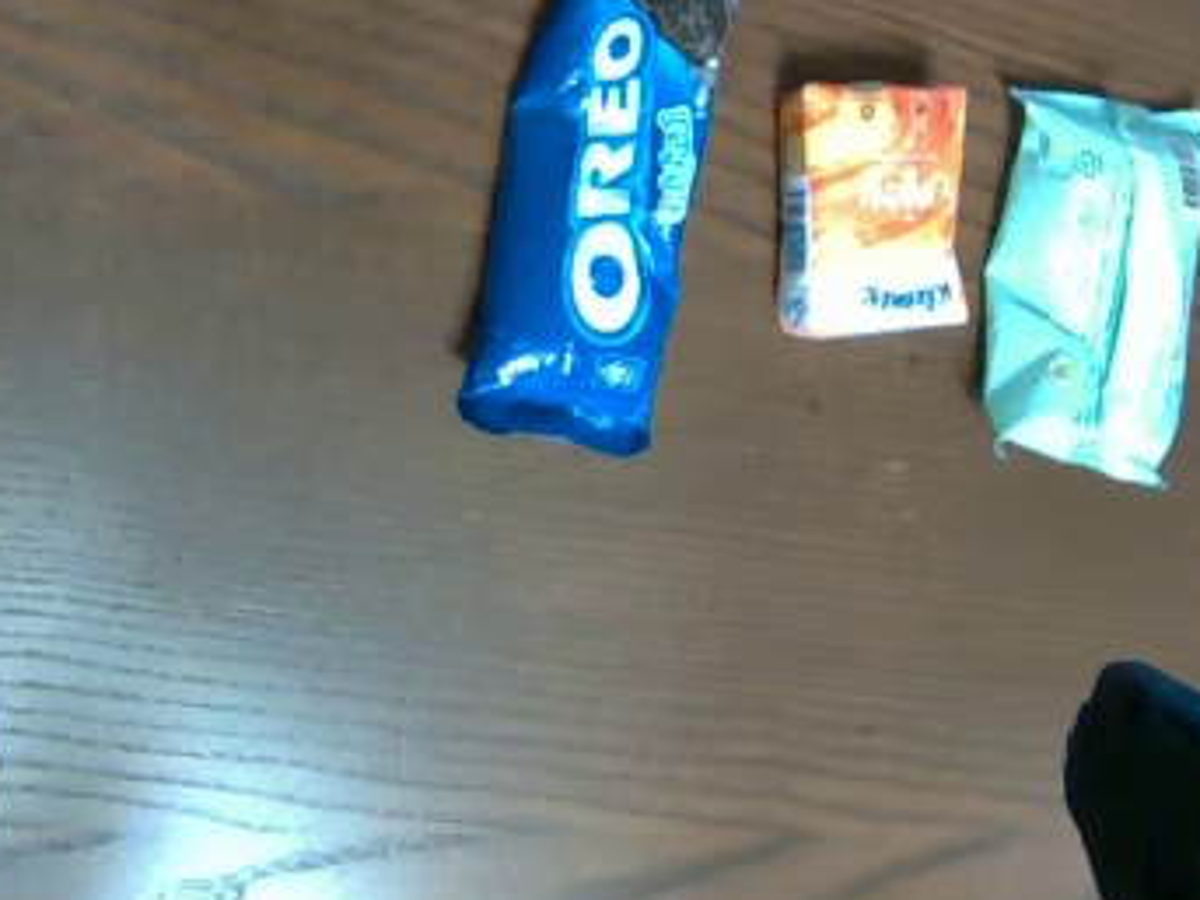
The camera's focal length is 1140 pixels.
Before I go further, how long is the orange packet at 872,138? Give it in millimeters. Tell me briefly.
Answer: Roughly 72mm.
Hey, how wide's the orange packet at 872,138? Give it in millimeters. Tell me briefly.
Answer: Around 51mm, I'd say.
